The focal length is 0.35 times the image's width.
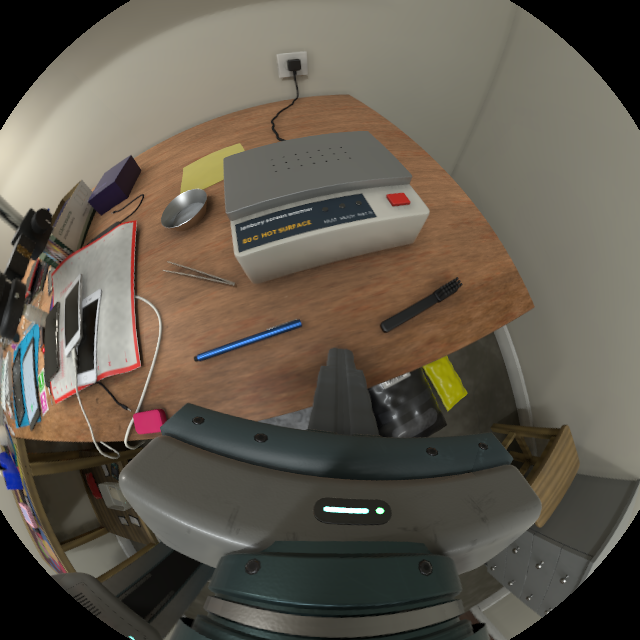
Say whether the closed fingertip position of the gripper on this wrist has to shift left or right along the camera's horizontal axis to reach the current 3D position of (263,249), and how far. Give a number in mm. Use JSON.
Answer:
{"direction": "left", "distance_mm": 66}

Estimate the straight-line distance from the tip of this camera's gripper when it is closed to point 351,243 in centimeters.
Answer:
11.4

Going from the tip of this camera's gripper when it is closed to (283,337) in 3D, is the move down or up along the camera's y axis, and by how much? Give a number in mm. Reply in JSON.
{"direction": "up", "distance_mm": 20}

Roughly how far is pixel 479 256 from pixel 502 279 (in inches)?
1.86

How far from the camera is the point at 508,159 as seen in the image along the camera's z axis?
517 mm

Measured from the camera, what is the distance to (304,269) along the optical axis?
9.17 inches

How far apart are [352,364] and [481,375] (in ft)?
3.655

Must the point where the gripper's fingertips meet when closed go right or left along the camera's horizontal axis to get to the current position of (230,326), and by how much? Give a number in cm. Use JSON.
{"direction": "left", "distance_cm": 11.2}

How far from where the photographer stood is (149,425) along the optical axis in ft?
0.582

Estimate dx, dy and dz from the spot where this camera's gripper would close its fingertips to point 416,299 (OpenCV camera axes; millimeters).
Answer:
(87, -60, 24)

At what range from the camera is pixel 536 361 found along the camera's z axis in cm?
69.8

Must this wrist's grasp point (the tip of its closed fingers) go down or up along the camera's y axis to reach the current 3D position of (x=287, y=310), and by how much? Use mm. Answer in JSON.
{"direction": "up", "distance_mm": 47}

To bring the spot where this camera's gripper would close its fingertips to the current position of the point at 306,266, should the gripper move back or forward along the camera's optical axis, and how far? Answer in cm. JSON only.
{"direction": "forward", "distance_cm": 2.4}

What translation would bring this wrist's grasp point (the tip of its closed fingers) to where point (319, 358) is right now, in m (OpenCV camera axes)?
(-0.018, -0.001, 0.008)

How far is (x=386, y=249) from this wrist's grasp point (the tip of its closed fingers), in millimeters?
142

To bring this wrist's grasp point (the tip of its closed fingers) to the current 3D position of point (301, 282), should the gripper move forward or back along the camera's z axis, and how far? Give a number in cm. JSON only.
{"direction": "forward", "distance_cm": 3.2}

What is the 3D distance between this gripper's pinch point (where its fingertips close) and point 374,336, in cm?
4.4

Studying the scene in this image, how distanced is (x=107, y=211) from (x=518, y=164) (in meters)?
1.360

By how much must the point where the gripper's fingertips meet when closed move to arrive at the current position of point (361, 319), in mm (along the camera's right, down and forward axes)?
(24, -38, 19)

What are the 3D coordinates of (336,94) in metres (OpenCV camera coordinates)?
(0.052, -0.716, 0.452)
